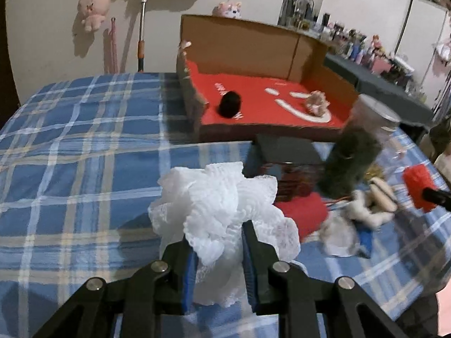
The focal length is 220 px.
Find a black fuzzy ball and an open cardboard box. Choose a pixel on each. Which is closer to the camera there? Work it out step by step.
Black fuzzy ball: pixel (229, 104), depth ≈ 31.8 cm
Open cardboard box: pixel (254, 45), depth ≈ 43.5 cm
Comparison: 31.8 < 43.5
Closer: black fuzzy ball
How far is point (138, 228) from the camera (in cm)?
18.4
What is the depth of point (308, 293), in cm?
6.0
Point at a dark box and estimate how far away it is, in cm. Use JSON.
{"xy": [286, 152], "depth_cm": 19.3}
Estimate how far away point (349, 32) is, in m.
1.135
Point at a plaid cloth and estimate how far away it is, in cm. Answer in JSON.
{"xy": [77, 155], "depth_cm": 23.0}
